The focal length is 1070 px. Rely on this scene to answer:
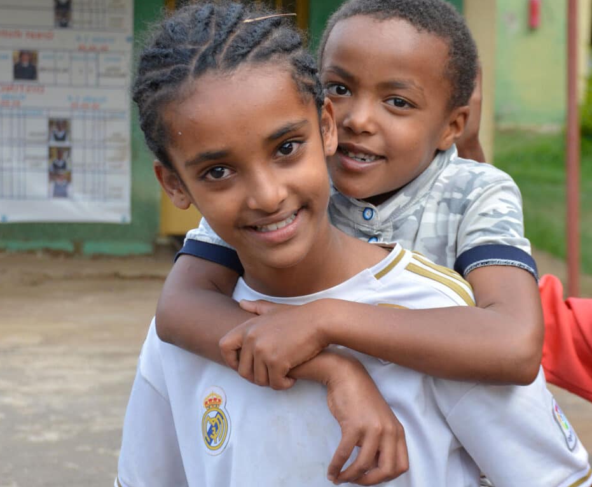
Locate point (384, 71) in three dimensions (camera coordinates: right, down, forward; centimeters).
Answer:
(14, -27, 167)

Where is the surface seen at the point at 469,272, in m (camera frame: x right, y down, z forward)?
(0.26, 0.04, 1.57)

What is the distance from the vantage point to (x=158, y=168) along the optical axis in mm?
1485

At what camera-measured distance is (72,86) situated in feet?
22.6

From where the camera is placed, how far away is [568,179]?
5.98 m

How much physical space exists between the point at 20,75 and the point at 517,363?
5986mm

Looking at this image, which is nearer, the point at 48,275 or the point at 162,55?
the point at 162,55

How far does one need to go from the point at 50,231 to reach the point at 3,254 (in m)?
0.35

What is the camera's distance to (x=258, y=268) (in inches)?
57.9

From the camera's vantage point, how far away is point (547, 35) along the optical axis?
611 inches

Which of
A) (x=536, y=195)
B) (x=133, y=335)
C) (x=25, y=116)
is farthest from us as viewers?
(x=536, y=195)

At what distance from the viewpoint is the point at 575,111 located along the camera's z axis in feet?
20.4

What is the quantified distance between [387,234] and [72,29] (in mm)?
5562

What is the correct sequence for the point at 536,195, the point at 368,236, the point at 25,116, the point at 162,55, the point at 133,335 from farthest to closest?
the point at 536,195 → the point at 25,116 → the point at 133,335 → the point at 368,236 → the point at 162,55

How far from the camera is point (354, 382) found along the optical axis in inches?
52.3

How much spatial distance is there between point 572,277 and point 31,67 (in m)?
3.59

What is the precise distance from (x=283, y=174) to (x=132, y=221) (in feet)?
20.0

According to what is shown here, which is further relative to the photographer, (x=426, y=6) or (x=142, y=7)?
(x=142, y=7)

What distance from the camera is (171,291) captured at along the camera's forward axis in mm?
1547

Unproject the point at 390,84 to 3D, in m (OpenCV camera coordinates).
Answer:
(0.15, -0.25, 1.67)

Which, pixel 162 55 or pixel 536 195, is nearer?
pixel 162 55

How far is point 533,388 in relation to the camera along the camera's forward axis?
4.63ft

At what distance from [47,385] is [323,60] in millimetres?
3381
